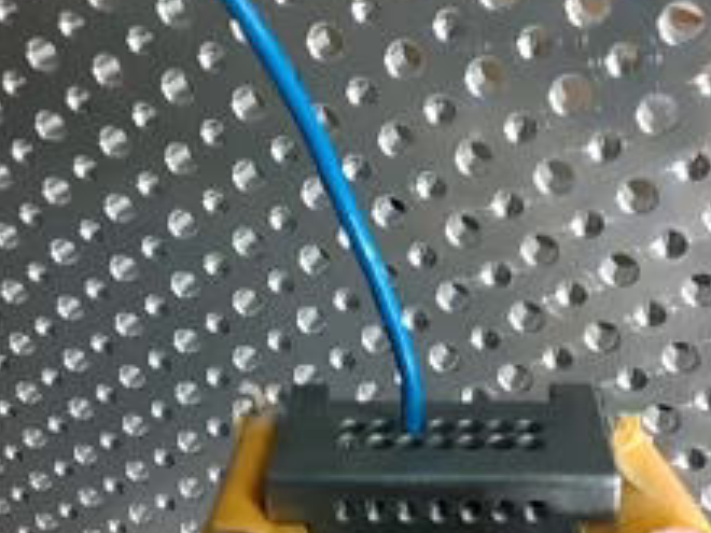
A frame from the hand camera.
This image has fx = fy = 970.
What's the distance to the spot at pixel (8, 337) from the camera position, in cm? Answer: About 32.7 centimetres
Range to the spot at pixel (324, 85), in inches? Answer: About 9.5 inches
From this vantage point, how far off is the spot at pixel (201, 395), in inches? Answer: About 12.1 inches
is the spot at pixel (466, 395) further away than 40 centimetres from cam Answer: No
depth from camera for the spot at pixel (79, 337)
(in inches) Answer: About 12.4 inches
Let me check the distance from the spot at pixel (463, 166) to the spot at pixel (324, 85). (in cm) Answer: About 3.9 centimetres
